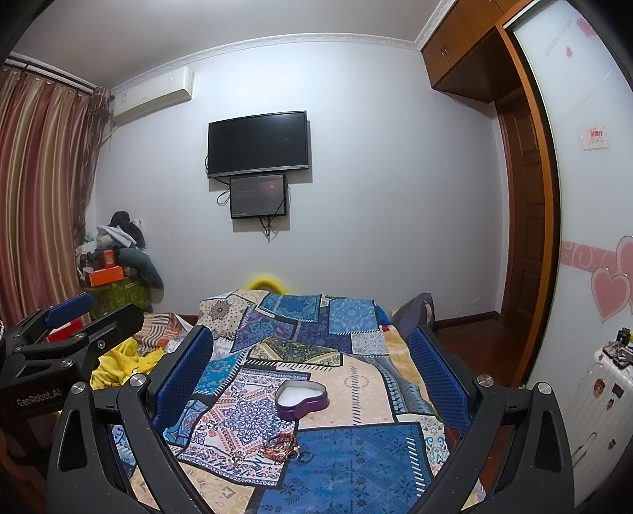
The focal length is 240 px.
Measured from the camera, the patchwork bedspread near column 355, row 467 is 0.24 m away.
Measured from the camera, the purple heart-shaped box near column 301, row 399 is 0.41 m away.
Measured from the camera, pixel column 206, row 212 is 1.67 m away.
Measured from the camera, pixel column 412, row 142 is 1.55 m away.
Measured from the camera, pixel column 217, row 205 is 1.66 m away.
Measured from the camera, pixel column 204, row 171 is 1.61 m away.
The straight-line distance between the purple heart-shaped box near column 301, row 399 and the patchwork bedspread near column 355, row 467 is 0.18 m.
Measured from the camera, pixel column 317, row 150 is 1.58 m away.
